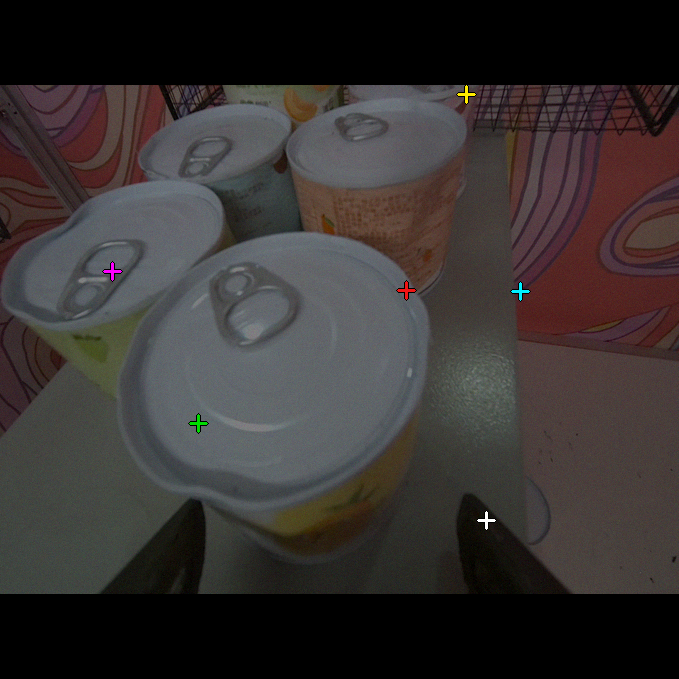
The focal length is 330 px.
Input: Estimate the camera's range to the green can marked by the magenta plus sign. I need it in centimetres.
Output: 10.6 centimetres.
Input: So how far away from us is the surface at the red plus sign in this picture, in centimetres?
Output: 8.8 centimetres.
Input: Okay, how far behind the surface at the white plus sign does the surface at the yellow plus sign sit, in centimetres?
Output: 8.1 centimetres.
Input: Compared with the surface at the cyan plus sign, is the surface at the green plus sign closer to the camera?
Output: Yes.
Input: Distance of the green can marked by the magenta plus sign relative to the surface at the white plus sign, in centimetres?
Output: 12.9 centimetres.
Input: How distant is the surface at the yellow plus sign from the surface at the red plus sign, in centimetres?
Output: 13.8 centimetres.
